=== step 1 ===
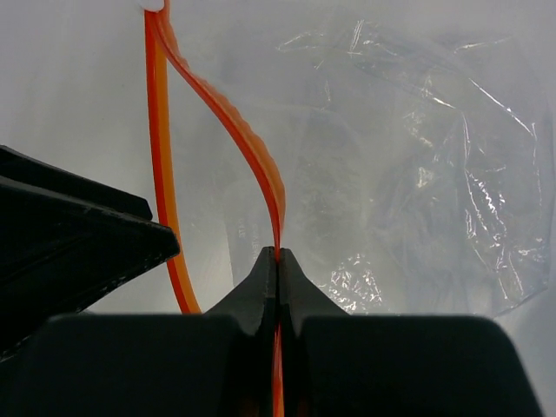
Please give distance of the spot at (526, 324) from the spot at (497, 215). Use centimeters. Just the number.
9.7
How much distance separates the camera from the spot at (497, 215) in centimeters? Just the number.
28.6
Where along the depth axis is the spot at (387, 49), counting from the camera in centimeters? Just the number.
29.3
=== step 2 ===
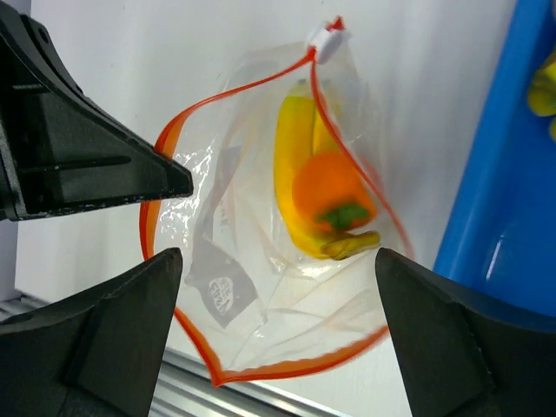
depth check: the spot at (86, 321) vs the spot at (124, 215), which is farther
spot at (124, 215)
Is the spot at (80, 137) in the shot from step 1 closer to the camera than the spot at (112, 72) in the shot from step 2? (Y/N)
Y.
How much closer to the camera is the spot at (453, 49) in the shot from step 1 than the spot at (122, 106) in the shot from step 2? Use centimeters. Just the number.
25.5
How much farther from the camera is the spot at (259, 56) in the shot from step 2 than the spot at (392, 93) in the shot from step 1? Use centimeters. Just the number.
13.2
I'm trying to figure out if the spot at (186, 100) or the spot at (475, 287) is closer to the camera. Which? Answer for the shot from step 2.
spot at (475, 287)
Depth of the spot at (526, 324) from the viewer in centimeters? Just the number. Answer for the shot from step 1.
28.7
